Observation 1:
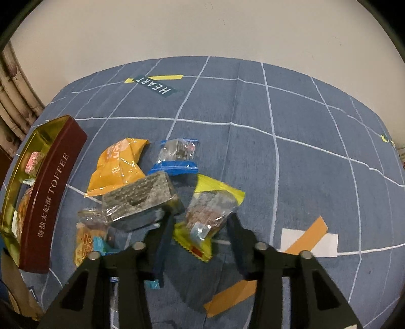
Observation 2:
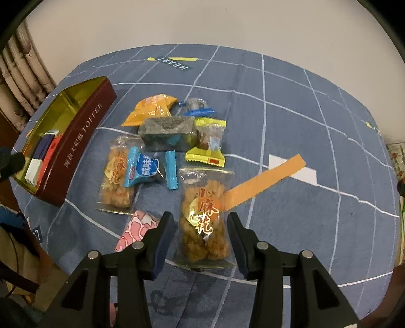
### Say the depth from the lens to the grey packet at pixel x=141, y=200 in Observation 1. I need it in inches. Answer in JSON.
{"estimate_in": 4.1}

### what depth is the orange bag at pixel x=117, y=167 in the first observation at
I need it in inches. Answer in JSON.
{"estimate_in": 5.1}

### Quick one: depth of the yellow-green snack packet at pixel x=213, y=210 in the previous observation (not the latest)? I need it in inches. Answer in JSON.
{"estimate_in": 4.1}

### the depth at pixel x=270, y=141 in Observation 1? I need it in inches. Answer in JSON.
{"estimate_in": 6.4}

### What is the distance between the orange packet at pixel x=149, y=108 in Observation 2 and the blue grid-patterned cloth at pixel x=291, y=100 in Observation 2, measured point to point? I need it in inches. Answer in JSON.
{"estimate_in": 9.5}

